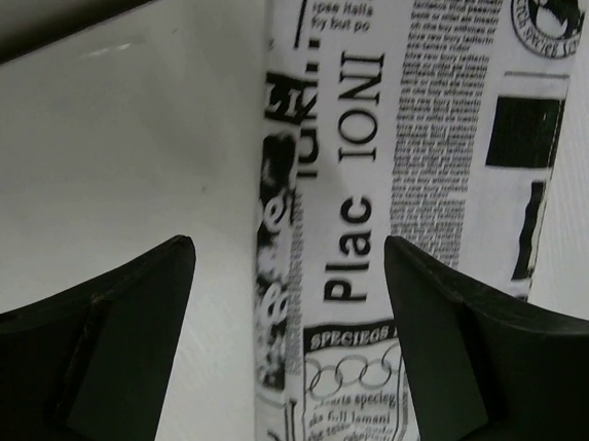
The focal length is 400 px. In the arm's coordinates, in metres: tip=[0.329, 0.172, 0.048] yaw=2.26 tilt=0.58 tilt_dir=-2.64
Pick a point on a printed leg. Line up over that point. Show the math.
Printed leg: pixel (382, 153)
Where the gripper would land: (281, 216)
Offset right in the image ≈ 0.044 m
Offset up in the image ≈ 0.027 m
Image right, in the arm's axes = (cos(yaw), sin(yaw)) = (cos(2.26), sin(2.26)) = (-0.636, 0.772)
Image up, in the arm's axes = (-sin(yaw), cos(yaw)) = (-0.772, -0.636)
Move = offset right × image right + offset up × image up = 0.044 × (-0.636, 0.772) + 0.027 × (-0.772, -0.636) = (-0.049, 0.017) m
Target = tip + move = (0.329, 0.172) + (-0.049, 0.017) = (0.280, 0.189) m
Length of the move = √((-0.049)² + 0.017²) = 0.052 m
Lined up before the move (within 0.02 m)? 0.052 ≥ 0.02, so no
